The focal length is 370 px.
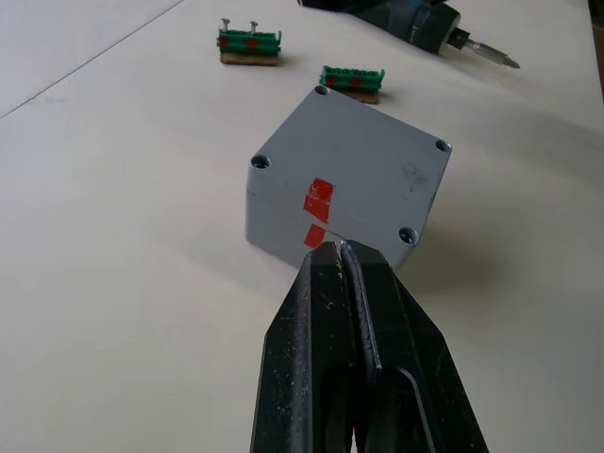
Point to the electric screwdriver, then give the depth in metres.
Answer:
(415,21), 0.328 metres

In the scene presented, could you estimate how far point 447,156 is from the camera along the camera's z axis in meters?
0.181

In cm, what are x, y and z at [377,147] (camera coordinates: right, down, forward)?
(3.6, -3.8, 17.8)

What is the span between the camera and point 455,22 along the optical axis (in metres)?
0.325

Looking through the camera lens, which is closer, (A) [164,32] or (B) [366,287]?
(B) [366,287]

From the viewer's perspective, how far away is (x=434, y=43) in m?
0.336

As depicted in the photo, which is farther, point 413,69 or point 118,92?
point 413,69

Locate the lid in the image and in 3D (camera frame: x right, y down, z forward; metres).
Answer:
[363, 156], at (0.028, -0.033, 0.173)

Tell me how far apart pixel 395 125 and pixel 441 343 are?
0.147 meters

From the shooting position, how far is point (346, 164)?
168mm

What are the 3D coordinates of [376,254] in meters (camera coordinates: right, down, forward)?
(0.016, 0.006, 0.083)

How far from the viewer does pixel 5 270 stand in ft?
0.567

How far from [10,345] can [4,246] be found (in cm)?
5.1

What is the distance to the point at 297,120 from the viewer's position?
0.179 m

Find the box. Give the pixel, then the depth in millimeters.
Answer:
(311, 222), 165 millimeters

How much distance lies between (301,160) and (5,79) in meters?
0.221

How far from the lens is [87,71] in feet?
0.852

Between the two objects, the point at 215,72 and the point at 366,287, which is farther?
the point at 215,72

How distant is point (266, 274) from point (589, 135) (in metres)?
0.308

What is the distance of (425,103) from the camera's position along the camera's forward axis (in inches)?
11.75
